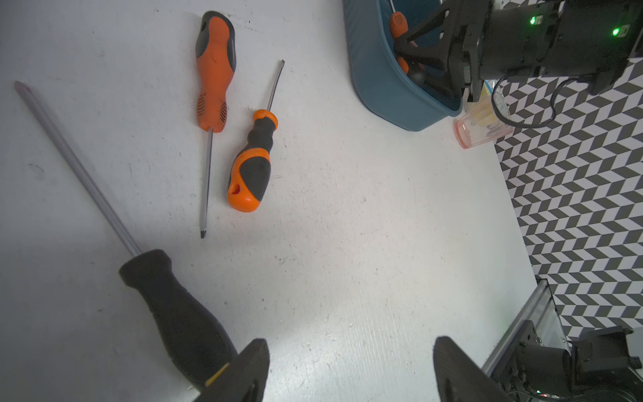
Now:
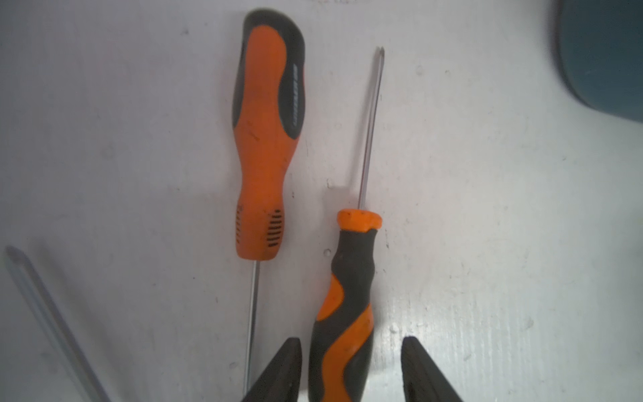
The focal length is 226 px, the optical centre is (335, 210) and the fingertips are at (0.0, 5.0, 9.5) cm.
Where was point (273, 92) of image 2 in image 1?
[224, 44]
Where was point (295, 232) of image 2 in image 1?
[231, 127]
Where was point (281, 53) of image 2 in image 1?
[227, 30]
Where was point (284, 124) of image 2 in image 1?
[229, 61]
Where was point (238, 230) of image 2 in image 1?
[200, 109]
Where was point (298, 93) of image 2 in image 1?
[233, 52]
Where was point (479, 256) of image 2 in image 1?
[334, 162]
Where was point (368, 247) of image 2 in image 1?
[270, 129]
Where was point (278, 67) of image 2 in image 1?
[226, 35]
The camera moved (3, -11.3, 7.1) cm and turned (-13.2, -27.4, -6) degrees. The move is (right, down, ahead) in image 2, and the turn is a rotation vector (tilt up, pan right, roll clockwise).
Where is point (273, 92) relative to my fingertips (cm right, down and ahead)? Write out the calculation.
Match in image 1: (224, 44)
Lens distortion: small, but non-square pixels can throw off triangulation
Estimated depth ≈ 7.7 cm
Right of the camera ≈ -2.1 cm
Down from the camera ≈ -3.8 cm
From the fingertips = (right, down, depth) − fingertips = (-2.1, -3.8, 7.7) − (0.0, 5.0, 9.5) = (-2.1, -8.8, -1.8) cm
Would closing now pinch that exact spot? no
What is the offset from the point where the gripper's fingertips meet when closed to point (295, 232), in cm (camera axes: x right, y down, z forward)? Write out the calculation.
Match in image 1: (231, 127)
Lens distortion: small
Corrected for the turn = (231, 127) rotated by (13.2, 27.4, 6) degrees = (353, 66)
Shift in y = 66 − 232 = -166 px
Pixels from centre = 66 − 210 = -144 px
Depth = (focal length × move down − pixels from centre × move ahead) / shift = (226 × (-11.3) − (-144) × 7.1) / (-166) = (-2553.8 − (-1022.4)) / (-166) = -1531.4 / (-166) = 9.2 cm
Right of the camera = (x − centre x) × depth / focal length = (295 − 335) × 9.2 / 226 = -1.6 cm
Down from the camera = (y − centre y) × depth / focal length = (232 − 210) × 9.2 / 226 = 0.9 cm
From the fingertips = (right, down, depth) − fingertips = (-1.6, 0.9, 9.2) − (0.0, 5.0, 9.5) = (-1.6, -4.1, -0.3) cm
Would closing now pinch that exact spot? no
